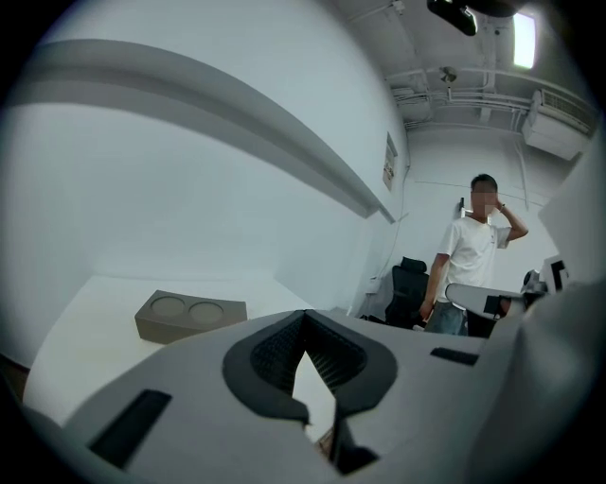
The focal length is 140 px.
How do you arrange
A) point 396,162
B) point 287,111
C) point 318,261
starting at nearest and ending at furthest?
point 287,111 → point 318,261 → point 396,162

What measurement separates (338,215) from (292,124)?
70.2 cm

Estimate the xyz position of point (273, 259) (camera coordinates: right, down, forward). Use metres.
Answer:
(-0.159, 0.100, 0.739)

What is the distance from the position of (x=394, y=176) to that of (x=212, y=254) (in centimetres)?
187.2

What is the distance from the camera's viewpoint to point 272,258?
0.733 metres

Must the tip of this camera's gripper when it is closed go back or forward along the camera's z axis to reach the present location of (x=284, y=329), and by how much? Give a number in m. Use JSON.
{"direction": "back", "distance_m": 0.029}

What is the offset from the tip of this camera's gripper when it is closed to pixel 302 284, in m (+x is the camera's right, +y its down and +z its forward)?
(-0.014, 0.243, 0.835)

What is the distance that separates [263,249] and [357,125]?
977 mm

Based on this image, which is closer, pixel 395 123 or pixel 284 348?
pixel 284 348

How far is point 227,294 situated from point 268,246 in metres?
0.300

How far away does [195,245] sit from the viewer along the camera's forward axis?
0.472 m

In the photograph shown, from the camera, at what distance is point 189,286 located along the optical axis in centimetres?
44.1

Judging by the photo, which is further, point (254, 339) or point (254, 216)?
point (254, 216)

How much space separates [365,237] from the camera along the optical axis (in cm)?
140.6

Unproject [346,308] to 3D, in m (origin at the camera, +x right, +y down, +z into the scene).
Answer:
(0.453, 0.724, 1.397)

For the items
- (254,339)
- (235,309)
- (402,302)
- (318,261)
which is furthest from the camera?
(402,302)

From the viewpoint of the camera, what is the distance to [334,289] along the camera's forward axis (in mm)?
1273

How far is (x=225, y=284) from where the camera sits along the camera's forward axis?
1.830 ft

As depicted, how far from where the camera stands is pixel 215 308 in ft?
0.992

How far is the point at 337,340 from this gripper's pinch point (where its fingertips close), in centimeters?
4.1

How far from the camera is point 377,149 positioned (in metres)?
1.001

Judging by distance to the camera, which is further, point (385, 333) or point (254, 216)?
point (254, 216)

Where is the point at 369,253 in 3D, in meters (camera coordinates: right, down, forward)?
(0.704, 0.141, 1.430)

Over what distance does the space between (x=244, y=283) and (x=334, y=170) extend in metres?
0.848

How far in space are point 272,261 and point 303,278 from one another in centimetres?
29.9

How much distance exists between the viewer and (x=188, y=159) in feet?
1.255

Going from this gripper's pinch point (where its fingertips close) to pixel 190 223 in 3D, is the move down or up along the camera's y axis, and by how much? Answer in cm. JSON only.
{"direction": "up", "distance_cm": 11.6}
